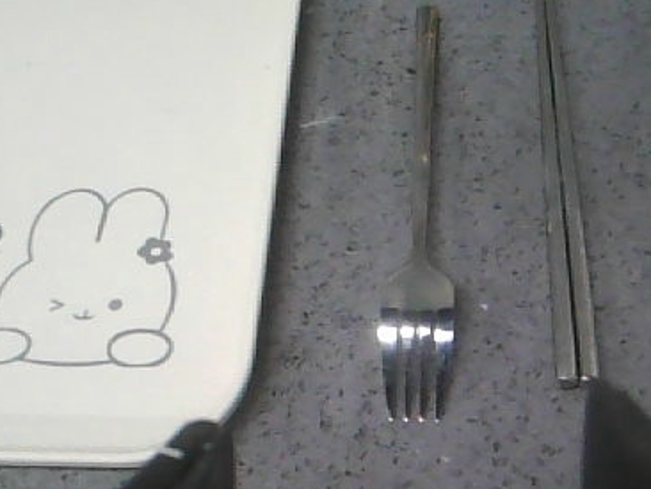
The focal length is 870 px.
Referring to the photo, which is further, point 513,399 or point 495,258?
point 495,258

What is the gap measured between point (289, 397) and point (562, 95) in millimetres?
160

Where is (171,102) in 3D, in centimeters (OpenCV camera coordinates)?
(-6.0, -5.6, 35.1)

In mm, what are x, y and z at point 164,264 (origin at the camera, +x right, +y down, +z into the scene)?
(-55, 7, 308)

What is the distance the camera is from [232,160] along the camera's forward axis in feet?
1.086

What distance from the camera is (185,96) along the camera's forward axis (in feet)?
1.152

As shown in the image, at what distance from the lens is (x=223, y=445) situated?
10.9 centimetres

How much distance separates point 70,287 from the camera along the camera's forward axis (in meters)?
0.307

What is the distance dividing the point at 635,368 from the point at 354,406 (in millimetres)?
90

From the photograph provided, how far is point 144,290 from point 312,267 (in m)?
0.057

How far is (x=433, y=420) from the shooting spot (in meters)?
0.269

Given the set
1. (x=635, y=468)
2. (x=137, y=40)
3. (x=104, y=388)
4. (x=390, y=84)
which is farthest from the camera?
(x=137, y=40)

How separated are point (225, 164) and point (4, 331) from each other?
9.5cm

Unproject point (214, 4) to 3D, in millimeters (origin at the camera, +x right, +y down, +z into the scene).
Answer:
(-47, -103, 380)

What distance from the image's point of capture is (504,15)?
36.6cm

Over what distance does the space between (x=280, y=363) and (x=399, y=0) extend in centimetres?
17.6

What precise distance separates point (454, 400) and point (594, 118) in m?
0.130

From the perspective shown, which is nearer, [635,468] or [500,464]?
[635,468]

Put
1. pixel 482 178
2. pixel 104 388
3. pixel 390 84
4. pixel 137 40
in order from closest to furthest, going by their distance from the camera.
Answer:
pixel 104 388
pixel 482 178
pixel 390 84
pixel 137 40

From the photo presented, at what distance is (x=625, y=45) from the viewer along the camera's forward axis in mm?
350

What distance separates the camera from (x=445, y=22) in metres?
0.366

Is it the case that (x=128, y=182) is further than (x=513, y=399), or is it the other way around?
(x=128, y=182)

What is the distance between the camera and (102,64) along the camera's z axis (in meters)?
0.365
